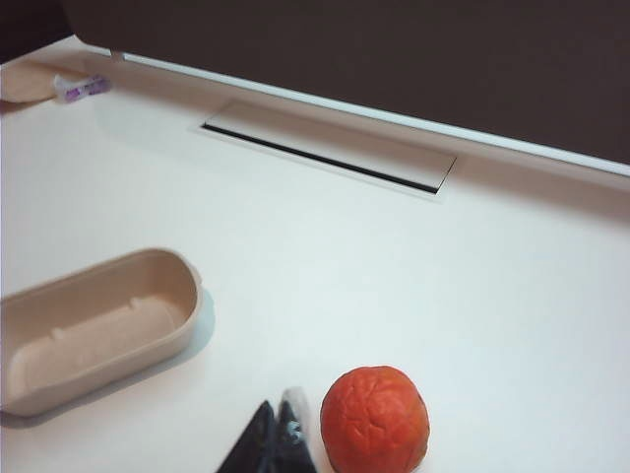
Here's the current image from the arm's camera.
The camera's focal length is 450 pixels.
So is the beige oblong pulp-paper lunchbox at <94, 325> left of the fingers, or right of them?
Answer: left
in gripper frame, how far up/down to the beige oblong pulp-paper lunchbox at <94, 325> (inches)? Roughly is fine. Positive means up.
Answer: -8
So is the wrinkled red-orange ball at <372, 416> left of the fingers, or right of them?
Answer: right
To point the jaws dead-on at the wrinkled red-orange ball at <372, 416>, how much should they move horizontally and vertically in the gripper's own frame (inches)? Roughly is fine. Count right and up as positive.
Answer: (2, -6)
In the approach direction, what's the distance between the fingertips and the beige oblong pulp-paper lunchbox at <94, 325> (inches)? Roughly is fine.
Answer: 10
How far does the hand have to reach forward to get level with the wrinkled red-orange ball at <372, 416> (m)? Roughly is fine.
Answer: 0.12
